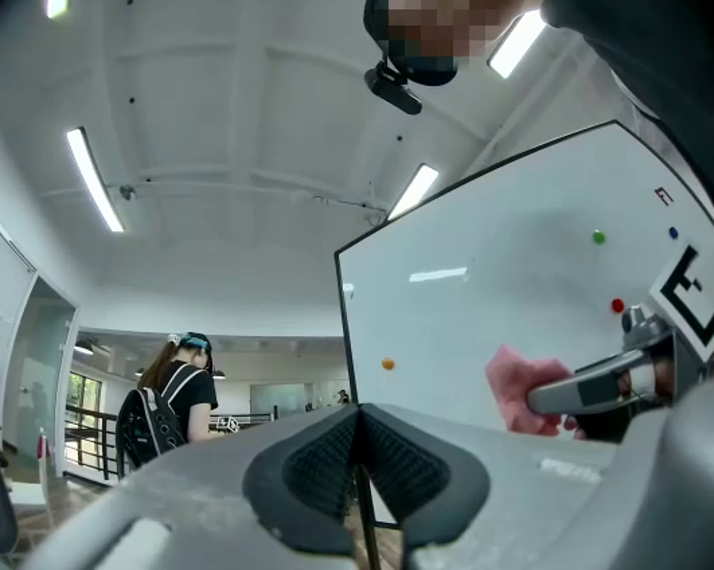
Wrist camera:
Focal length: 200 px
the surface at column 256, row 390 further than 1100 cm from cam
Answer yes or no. No.
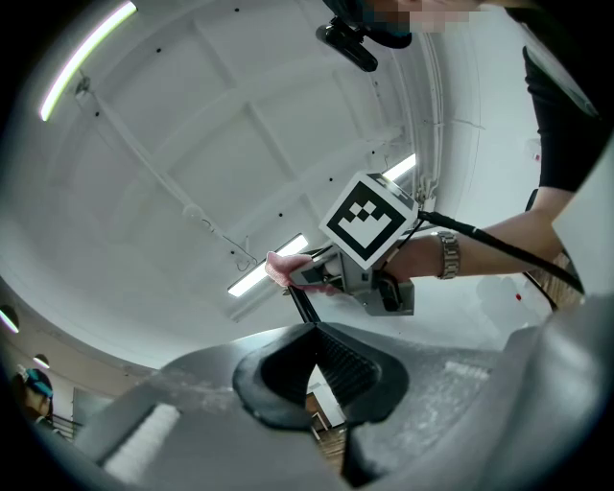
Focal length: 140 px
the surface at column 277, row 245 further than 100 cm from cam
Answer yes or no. Yes.
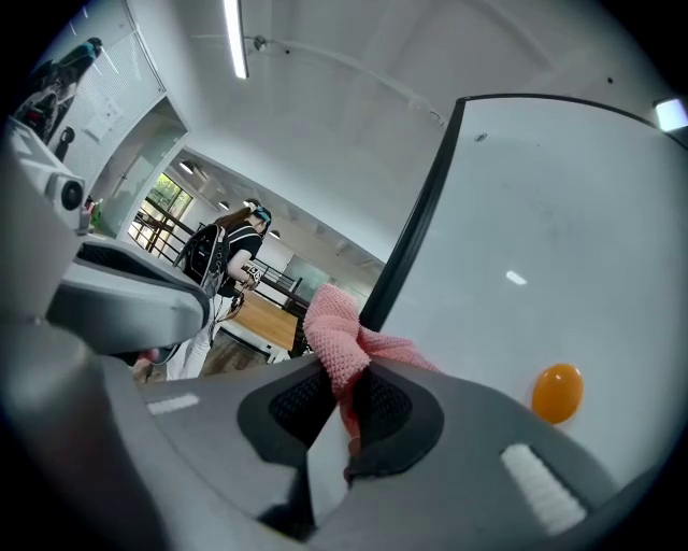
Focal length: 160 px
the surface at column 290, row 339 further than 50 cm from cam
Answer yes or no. Yes.
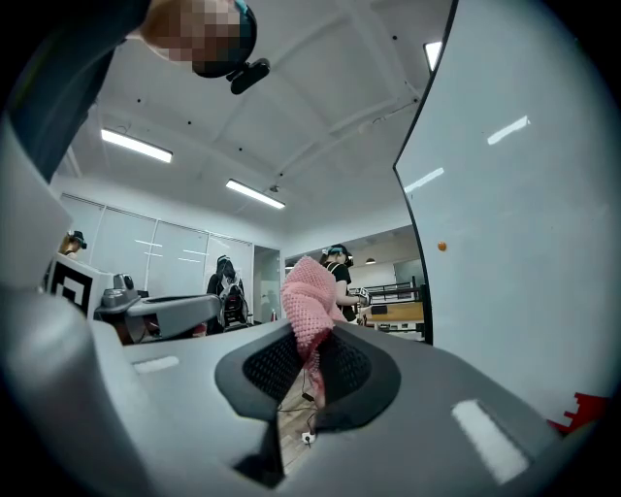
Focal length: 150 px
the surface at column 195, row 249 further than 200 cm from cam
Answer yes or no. Yes.
